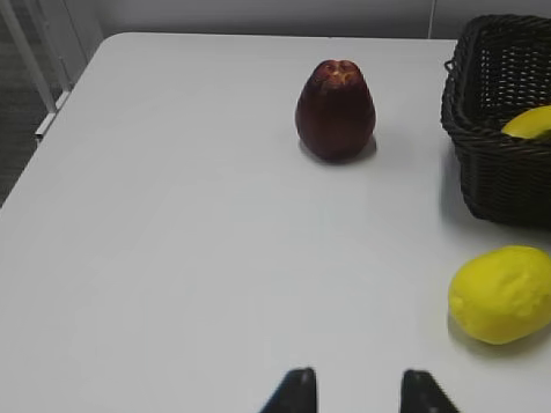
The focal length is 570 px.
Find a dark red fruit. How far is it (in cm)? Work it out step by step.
Pixel: (336, 109)
Opposite edges: (335, 59), (335, 163)
Size in the image = 163 - 59 = 104 px
Physical size ≈ 8.5 cm
Distance = focal length * physical size / size in the image = 570 * 8.5 / 104 = 46.6 cm
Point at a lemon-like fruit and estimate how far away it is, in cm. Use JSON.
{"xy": [506, 292], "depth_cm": 34.4}
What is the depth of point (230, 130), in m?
0.53
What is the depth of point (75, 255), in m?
0.44
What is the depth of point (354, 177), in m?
0.49
